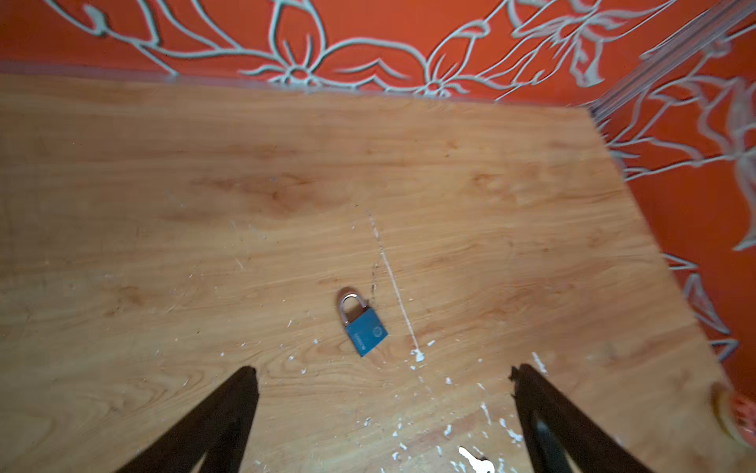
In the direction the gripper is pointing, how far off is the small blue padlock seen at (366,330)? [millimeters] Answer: The small blue padlock seen at (366,330): 150 mm.
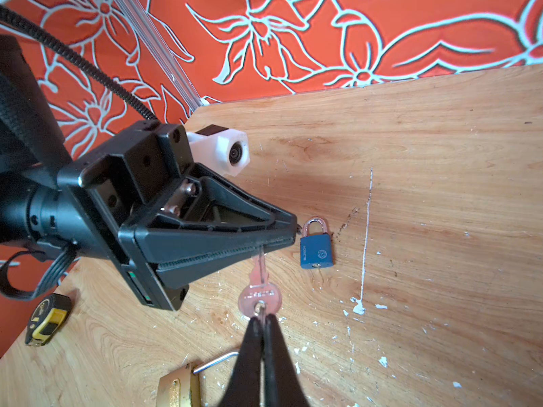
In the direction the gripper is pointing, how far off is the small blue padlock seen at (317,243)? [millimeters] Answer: The small blue padlock seen at (317,243): 160 mm.
